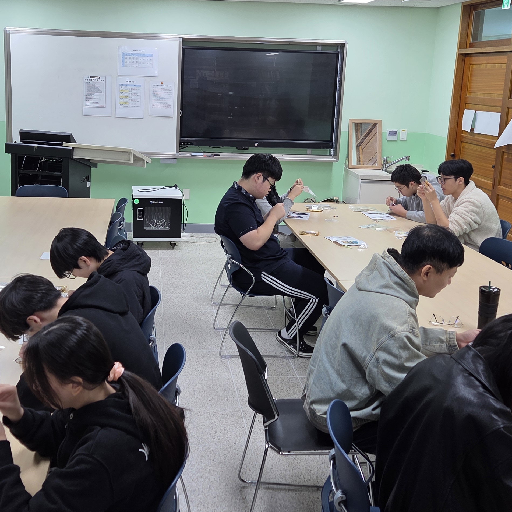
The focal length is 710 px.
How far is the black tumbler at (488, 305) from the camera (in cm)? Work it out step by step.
Endpoints: (490, 281), (487, 323)
True span ≈ 18.7 cm
Apparent span = √((490 - 487)² + (323 - 281)²) = 42 px
Depth = focal length · true span / apparent span = 710 · 18.7 / 42 = 316.1 cm
